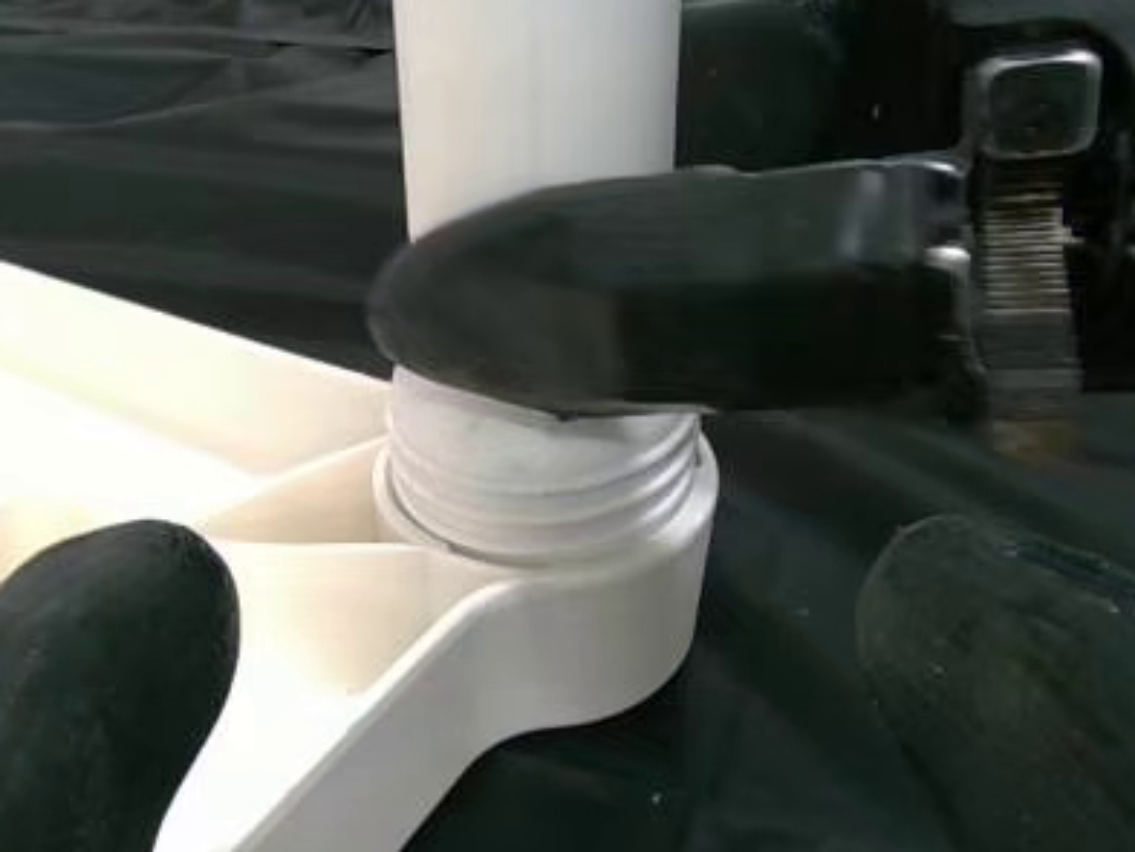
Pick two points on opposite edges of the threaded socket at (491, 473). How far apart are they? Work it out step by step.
Physical size ≈ 4.8 cm
Edges: (378, 457), (687, 503)
Size in the image = √((687 - 378)² + (503 - 457)²) = 312 px
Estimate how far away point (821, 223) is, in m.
0.110
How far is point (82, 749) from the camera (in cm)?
7.0
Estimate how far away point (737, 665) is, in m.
0.207
